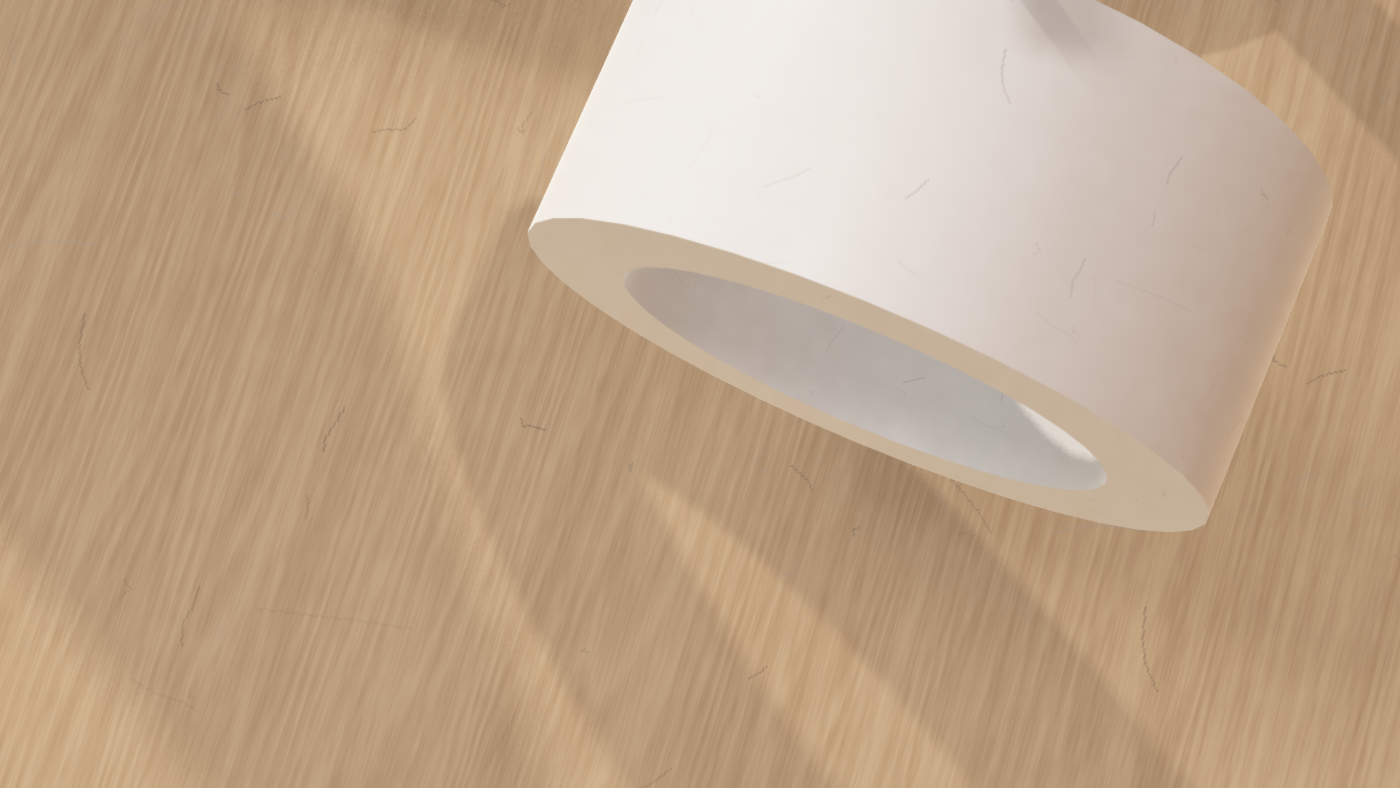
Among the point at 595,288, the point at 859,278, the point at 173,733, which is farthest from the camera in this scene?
the point at 173,733

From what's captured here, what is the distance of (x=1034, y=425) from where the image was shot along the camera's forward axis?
1.280 ft

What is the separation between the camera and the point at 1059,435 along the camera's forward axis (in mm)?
385

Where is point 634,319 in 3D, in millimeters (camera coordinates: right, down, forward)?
(-10, -12, 394)

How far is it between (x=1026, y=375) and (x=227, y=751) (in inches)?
9.43

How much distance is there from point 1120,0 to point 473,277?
5.66 inches

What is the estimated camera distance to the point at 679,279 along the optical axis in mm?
387

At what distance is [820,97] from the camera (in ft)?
1.05

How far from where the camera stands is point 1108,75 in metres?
0.32

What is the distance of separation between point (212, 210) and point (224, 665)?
9.6cm

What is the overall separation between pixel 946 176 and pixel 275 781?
0.782 ft

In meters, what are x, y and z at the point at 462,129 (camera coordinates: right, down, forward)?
(-0.049, -0.055, 0.520)

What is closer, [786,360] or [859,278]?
[859,278]

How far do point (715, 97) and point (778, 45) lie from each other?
0.01 meters

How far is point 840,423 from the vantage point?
0.41 metres

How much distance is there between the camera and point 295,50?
0.53 meters

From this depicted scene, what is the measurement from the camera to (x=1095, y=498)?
1.230 ft

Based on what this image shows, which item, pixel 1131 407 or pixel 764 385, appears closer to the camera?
pixel 1131 407

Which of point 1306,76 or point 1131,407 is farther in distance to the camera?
point 1306,76

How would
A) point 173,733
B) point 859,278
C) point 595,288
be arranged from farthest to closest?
1. point 173,733
2. point 595,288
3. point 859,278

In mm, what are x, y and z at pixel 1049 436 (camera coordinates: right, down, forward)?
(54, 7, 387)

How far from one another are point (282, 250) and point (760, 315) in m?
0.15

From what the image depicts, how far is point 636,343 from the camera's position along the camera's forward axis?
0.51 meters
